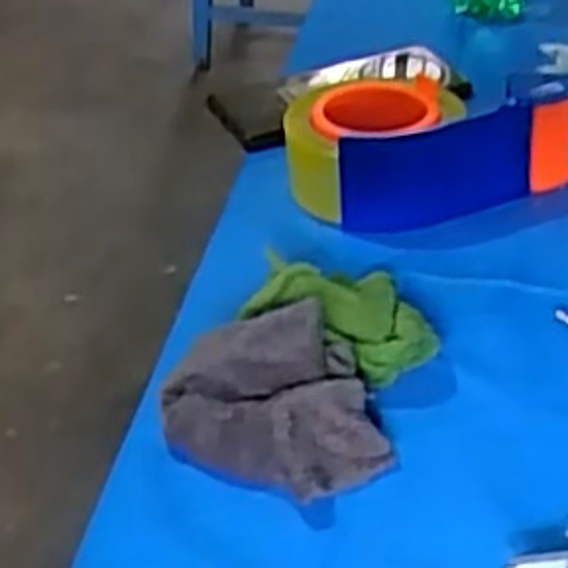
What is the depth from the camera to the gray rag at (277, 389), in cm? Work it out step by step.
Edges: (168, 447), (353, 363)
True size across the line of sight ≈ 8.9 cm
Size in pixels = sqrt((353 - 168)^2 + (447 - 363)^2) = 203 px
Focal length ≈ 1170 px
Depth = focal length * true size / size in pixels = 1170 * 8.9 / 203 = 51.3 cm
